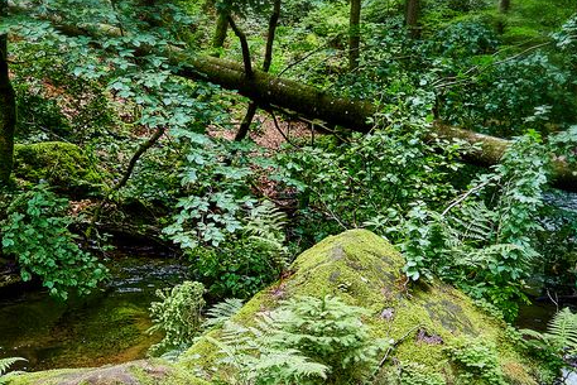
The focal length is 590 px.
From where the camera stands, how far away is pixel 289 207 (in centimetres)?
1006

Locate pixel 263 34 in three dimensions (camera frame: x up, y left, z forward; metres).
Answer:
(2.99, 0.59, 12.23)

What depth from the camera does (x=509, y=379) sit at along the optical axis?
5.92 meters

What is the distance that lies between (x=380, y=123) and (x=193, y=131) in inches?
132

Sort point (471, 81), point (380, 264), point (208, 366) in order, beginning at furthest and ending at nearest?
point (471, 81) → point (380, 264) → point (208, 366)

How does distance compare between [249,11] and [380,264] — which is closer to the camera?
[380,264]

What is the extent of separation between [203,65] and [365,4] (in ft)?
15.0

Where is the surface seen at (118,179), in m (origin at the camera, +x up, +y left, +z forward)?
(0.21, 2.66, 9.10)

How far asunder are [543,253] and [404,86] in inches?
124

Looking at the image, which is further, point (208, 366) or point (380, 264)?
point (380, 264)

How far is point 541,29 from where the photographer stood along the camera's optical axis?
872 centimetres

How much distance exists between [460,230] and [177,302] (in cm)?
358

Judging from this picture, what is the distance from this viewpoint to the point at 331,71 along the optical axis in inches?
388

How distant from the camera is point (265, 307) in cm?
599

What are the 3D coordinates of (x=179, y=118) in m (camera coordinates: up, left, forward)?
(0.67, 1.01, 5.49)

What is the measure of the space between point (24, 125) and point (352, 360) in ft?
22.1

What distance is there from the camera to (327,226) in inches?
331

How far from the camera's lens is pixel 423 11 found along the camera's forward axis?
37.7 feet

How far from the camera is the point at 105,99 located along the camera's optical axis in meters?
9.24

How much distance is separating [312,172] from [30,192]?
11.8 feet

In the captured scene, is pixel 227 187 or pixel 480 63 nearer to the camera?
pixel 227 187

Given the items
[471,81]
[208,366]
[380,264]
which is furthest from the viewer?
[471,81]

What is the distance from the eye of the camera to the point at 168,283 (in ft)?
28.1
